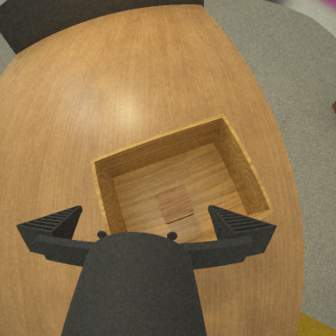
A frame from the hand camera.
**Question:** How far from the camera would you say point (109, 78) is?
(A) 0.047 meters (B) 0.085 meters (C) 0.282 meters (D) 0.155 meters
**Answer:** (C)

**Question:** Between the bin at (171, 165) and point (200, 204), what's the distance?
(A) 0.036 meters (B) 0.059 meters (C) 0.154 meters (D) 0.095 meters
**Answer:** (B)

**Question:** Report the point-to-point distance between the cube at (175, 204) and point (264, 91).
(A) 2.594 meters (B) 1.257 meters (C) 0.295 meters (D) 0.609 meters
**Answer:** (B)

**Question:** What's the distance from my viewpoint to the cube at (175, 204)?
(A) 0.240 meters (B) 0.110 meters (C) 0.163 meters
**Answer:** (C)

